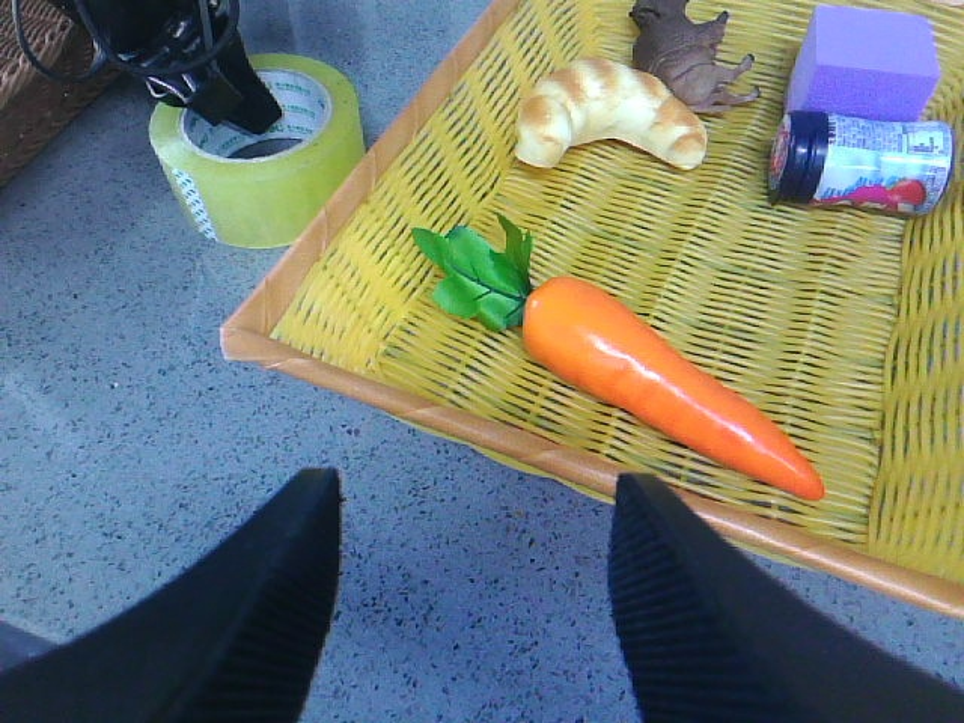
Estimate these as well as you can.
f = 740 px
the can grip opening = 0.04 metres.
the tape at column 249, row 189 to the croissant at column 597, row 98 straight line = 0.19 metres.
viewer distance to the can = 0.38 metres.
